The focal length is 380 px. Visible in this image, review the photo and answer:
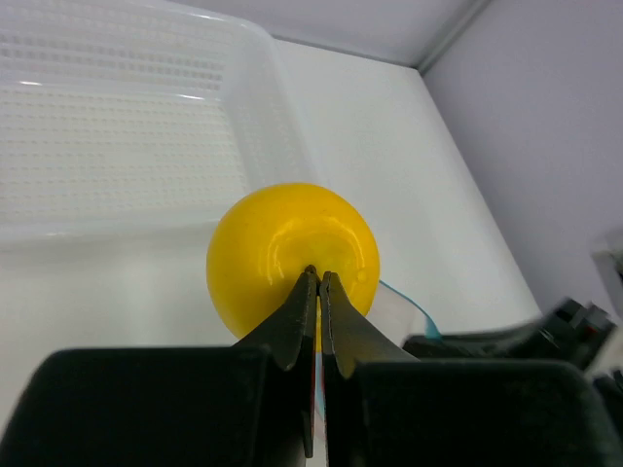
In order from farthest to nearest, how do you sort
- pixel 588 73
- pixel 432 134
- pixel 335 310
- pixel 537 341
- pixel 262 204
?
1. pixel 432 134
2. pixel 588 73
3. pixel 537 341
4. pixel 262 204
5. pixel 335 310

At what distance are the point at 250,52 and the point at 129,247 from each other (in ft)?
0.914

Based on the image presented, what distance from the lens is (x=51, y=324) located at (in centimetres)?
32.0

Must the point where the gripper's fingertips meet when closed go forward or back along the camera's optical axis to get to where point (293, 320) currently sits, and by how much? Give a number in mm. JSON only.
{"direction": "back", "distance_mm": 54}

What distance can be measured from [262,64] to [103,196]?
0.791 ft

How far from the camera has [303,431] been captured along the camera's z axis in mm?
62

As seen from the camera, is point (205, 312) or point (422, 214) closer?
point (205, 312)

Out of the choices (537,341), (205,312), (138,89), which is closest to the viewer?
(537,341)

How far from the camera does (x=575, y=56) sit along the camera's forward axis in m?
0.614

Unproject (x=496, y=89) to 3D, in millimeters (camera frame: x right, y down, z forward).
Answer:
(348, -280, 727)

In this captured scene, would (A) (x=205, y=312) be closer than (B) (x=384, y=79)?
Yes

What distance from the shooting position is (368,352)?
34mm

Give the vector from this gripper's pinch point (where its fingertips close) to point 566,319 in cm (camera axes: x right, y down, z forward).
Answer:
(13.5, 2.7, 5.6)

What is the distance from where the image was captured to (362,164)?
1.979 ft

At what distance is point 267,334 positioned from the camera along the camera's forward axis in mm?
87

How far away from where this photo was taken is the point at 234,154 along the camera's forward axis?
0.488 metres

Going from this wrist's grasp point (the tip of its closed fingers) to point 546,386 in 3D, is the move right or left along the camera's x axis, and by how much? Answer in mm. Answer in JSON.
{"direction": "right", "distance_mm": 18}

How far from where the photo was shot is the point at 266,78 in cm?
46.4

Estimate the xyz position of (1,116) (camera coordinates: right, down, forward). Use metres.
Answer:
(-0.313, -0.117, 0.373)

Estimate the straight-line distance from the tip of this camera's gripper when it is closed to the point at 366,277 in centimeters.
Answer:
2.4

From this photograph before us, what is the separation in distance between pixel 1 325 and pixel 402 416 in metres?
0.384

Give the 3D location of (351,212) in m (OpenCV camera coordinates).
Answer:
(0.016, -0.009, 0.168)

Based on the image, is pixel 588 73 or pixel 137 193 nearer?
pixel 137 193

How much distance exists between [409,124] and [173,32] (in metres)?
0.448

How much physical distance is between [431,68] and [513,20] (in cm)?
19.0

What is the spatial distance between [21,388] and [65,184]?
0.189m

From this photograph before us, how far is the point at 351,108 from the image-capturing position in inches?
25.94
